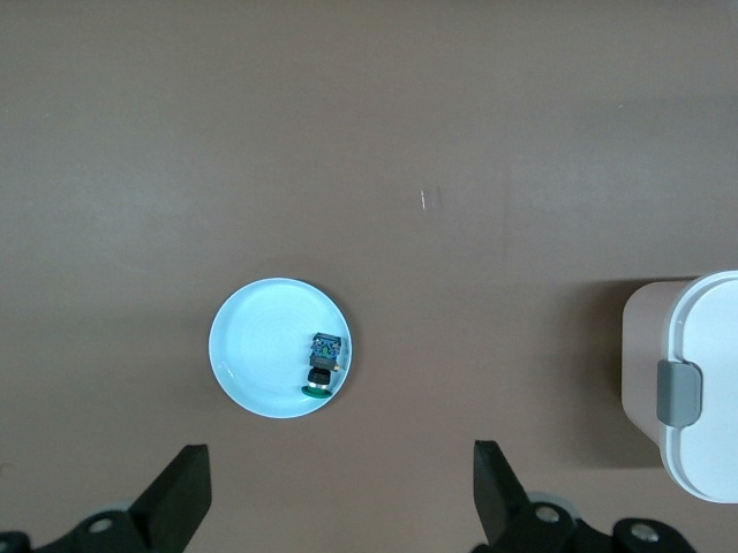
In the direction the fingers point, how far is the blue plate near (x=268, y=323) ahead of the jaws? Roughly is fine. Say it as you would aloud.
four hundred twenty-two millimetres

Looking at the image, is the blue plate situated on the gripper's left or right?
left

